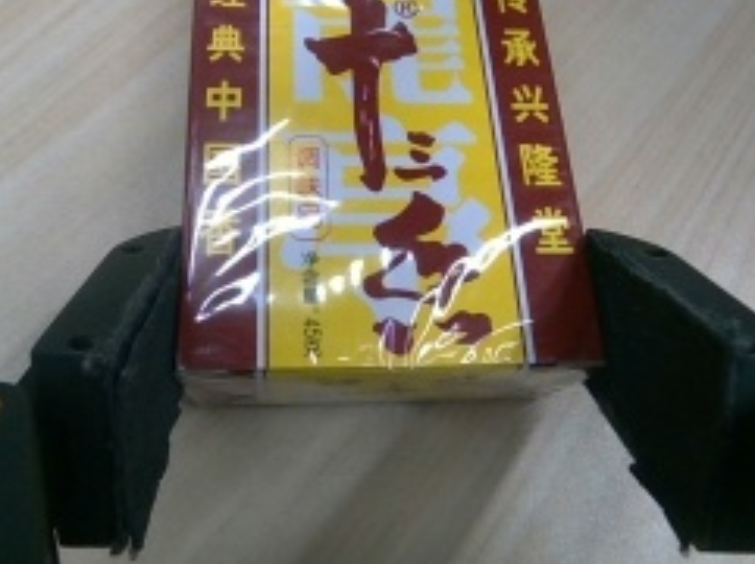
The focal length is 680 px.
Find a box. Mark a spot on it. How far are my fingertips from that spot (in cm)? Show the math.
Where the fingertips would meet: at (383, 280), depth ≈ 11.4 cm
Box: at (386, 274), depth ≈ 8.2 cm
Ahead = object depth - fingertip depth = 8.2 - 11.4 = -3.2 cm
Right of the fingertips ≈ -0.2 cm
Down from the fingertips ≈ -0.3 cm
Total distance = sqrt(ahead^2 + right^2 + down^2) = sqrt((-3.2)^2 + (-0.2)^2 + (-0.3)^2) = 3.2 cm
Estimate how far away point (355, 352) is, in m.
0.08
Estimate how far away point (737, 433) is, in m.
0.07
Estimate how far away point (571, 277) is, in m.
0.08
